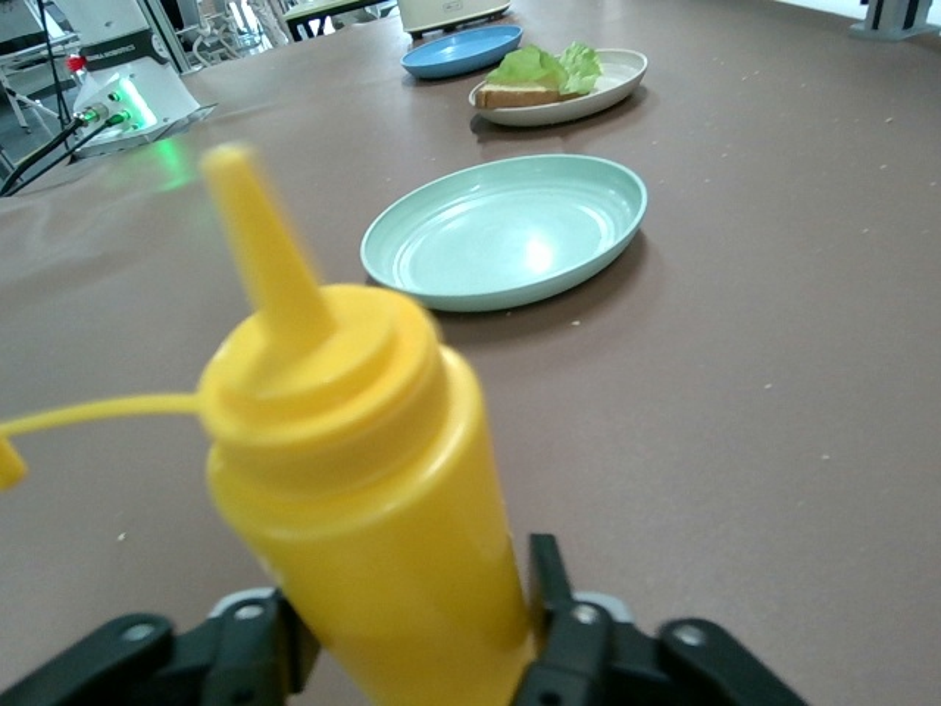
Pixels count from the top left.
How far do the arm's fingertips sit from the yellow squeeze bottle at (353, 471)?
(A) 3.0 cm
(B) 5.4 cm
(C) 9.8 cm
(C) 9.8 cm
